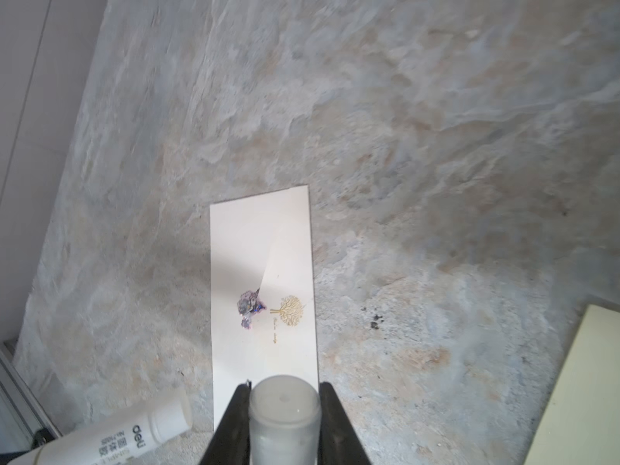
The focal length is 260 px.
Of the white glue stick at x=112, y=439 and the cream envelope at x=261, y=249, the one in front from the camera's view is the white glue stick.
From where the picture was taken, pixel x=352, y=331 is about twenty-one centimetres away.
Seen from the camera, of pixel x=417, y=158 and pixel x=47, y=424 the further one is pixel x=47, y=424.
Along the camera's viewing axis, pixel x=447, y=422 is eighteen centimetres out.
